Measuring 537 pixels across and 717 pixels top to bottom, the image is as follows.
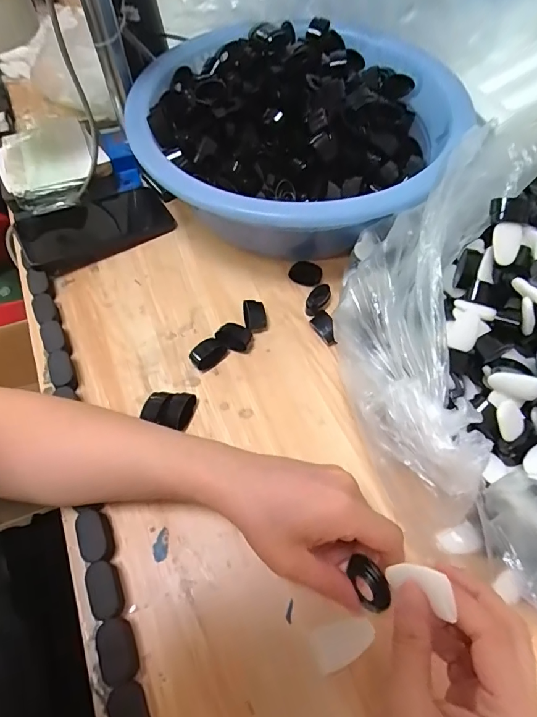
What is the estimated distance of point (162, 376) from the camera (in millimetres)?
392

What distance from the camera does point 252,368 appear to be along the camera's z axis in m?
0.396

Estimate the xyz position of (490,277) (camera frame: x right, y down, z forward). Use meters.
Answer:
(0.188, -0.069, 0.351)

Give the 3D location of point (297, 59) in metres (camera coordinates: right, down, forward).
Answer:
(0.034, -0.351, 0.487)

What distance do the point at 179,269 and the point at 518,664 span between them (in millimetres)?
431

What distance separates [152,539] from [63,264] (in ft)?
1.005

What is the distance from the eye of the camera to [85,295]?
17.51 inches

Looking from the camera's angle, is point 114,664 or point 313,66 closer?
point 114,664

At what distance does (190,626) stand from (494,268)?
36.3cm

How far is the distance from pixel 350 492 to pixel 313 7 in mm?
630

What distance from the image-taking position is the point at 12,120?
1.958 feet

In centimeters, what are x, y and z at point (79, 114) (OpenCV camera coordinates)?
(-28.5, -36.8, 62.6)

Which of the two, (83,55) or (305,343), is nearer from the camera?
(305,343)

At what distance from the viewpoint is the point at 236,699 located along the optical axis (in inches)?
10.52

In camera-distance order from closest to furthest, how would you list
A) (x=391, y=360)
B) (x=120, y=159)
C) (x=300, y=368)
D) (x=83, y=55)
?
(x=391, y=360) < (x=300, y=368) < (x=120, y=159) < (x=83, y=55)

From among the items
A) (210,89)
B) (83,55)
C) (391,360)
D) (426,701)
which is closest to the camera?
(426,701)

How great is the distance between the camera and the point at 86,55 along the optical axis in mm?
586

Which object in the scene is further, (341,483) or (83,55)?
(83,55)

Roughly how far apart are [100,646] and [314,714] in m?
0.143

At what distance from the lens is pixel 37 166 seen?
0.520 m

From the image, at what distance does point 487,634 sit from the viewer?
0.655ft

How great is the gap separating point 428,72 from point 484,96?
7.4 centimetres

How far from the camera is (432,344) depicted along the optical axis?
0.884 feet
